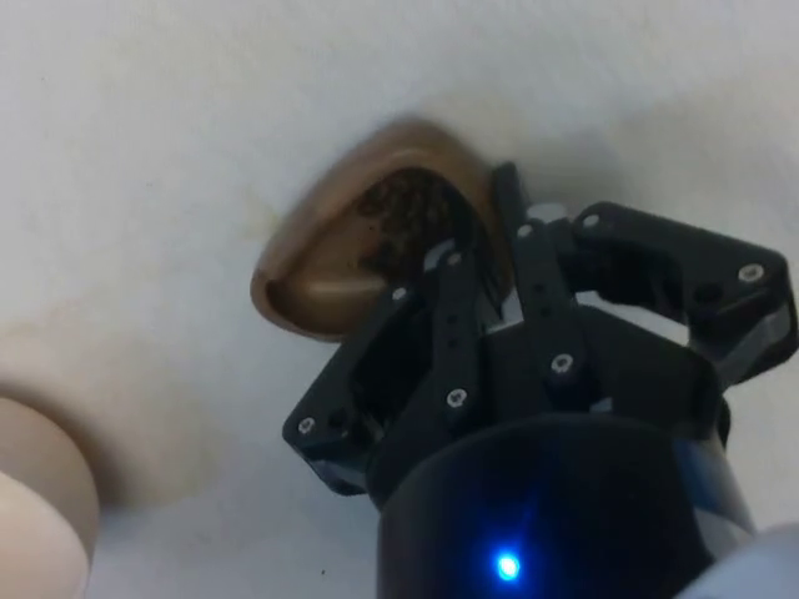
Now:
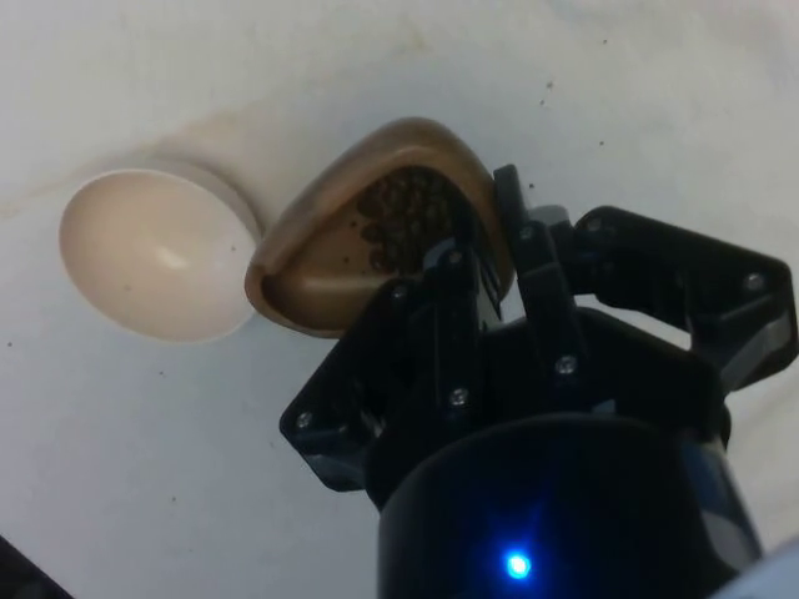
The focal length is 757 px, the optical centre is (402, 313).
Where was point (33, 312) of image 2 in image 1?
out of view
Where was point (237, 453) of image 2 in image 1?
out of view
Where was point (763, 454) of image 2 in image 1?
out of view
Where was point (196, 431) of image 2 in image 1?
out of view
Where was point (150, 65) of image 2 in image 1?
out of view
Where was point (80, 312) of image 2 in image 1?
out of view
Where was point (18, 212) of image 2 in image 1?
out of view
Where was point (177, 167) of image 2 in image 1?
out of view
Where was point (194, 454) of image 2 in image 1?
out of view
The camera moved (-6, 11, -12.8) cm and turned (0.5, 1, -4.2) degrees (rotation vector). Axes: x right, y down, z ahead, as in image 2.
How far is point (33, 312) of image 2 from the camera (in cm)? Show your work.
In image 1: out of view, so can't triangulate
Estimated depth ≈ 53.7 cm
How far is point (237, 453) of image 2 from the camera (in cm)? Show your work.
In image 1: out of view, so can't triangulate
Estimated depth ≈ 60.6 cm
